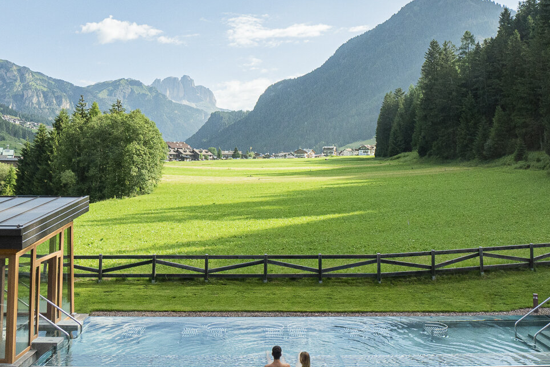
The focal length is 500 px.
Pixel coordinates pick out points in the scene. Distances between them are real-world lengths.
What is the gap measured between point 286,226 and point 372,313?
18151 millimetres

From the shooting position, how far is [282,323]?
1647 cm

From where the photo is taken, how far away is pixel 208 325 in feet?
53.1

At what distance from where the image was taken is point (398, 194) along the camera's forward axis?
163 feet

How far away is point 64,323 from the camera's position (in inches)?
605

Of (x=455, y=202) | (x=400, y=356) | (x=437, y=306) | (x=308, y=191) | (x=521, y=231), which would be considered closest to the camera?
(x=400, y=356)

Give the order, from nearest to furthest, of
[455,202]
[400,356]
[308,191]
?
[400,356] → [455,202] → [308,191]

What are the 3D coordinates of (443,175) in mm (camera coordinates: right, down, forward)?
(22078, -1347, 66599)

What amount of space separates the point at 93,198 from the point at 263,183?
2363 cm

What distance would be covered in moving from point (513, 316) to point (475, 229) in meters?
13.9

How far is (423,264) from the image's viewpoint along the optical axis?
21.6 meters

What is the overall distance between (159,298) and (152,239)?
1344 centimetres

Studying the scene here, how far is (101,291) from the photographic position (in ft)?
65.9

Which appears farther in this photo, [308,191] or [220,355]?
[308,191]

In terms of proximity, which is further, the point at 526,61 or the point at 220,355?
the point at 526,61

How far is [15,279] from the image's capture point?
39.0 feet

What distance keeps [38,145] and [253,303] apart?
6716 centimetres

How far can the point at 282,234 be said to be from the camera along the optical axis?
32.3 meters

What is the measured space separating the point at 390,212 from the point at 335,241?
36.7 feet

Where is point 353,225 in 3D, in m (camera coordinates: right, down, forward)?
(5.28, 2.62, 34.50)

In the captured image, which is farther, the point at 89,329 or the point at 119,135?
the point at 119,135

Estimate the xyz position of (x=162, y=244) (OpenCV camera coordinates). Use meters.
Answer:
(-6.65, 3.42, 30.16)

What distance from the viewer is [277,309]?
17729 millimetres
